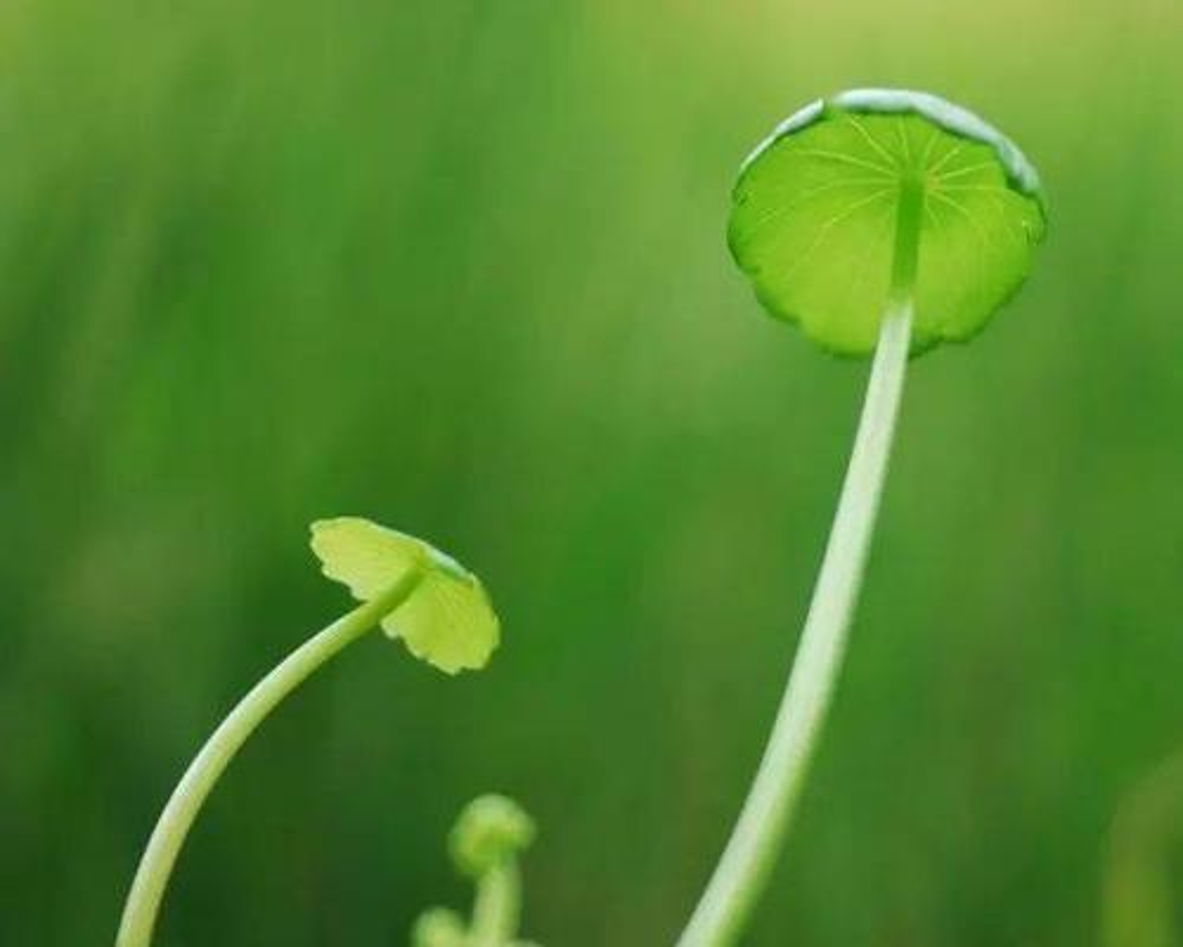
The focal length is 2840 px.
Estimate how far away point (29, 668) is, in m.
0.227
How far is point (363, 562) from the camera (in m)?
0.180
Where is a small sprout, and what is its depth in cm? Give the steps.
Position in the image: (860, 207)
Edges: (732, 221), (1044, 211)
Size in the image = sqrt((1044 - 732)^2 + (221 - 211)^2) = 312 px
Physical size: about 2.0 cm
Depth = focal length * physical size / size in the image = 2840 * 2.0 / 312 = 18.2 cm
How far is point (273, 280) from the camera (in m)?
0.238
